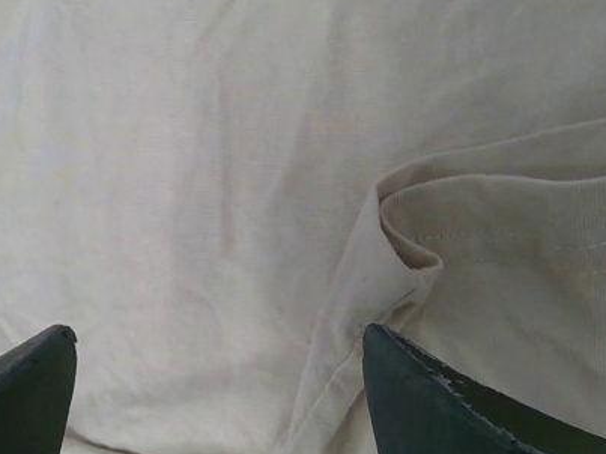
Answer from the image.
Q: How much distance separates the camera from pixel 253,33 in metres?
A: It's 0.187 meters away.
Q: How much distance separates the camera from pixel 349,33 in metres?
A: It's 0.172 meters away.
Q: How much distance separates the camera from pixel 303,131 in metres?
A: It's 0.181 meters away.
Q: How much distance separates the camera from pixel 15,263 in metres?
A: It's 0.251 meters away.
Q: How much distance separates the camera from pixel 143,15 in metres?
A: It's 0.208 meters away.
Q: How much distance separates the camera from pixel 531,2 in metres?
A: It's 0.150 meters away.
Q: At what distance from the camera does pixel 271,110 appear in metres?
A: Approximately 0.185 meters.
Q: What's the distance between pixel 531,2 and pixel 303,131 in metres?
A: The distance is about 0.067 meters.
